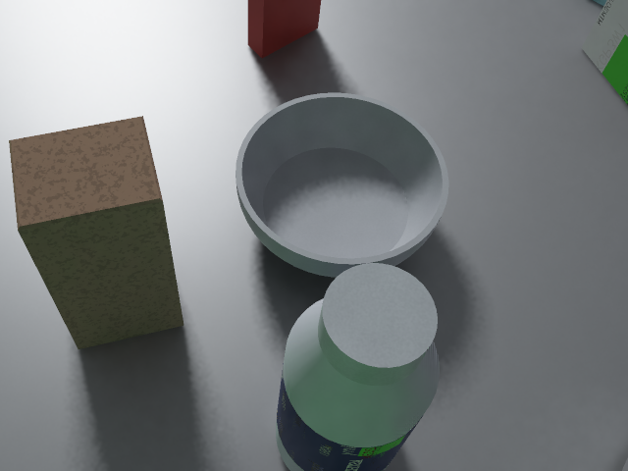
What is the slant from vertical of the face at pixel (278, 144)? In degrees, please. 31 deg.
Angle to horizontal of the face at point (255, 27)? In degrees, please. 90 deg.
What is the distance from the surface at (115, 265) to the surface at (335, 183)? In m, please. 0.125 metres.
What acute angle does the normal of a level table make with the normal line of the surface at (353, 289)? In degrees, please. 0 deg.
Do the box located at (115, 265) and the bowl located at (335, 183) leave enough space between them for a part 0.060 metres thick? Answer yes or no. No.
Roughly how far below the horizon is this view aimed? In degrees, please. 58 deg.
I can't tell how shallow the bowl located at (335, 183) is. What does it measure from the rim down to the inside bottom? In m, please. 0.025 metres.
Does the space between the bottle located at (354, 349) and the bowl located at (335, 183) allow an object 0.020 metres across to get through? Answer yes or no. Yes.
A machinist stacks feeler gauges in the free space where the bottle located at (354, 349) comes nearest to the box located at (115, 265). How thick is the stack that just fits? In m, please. 0.052 metres.
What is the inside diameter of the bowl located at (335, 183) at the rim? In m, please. 0.085 metres.
